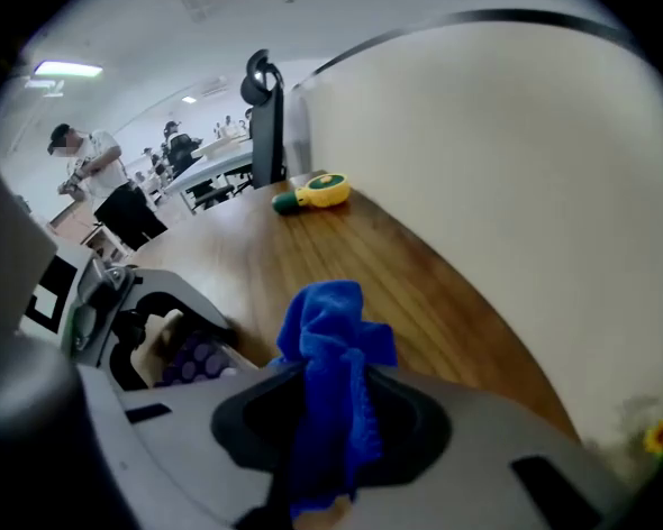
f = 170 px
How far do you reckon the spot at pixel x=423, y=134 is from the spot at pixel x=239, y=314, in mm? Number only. 300
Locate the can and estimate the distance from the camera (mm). not in frame
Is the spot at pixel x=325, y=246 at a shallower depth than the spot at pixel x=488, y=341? no
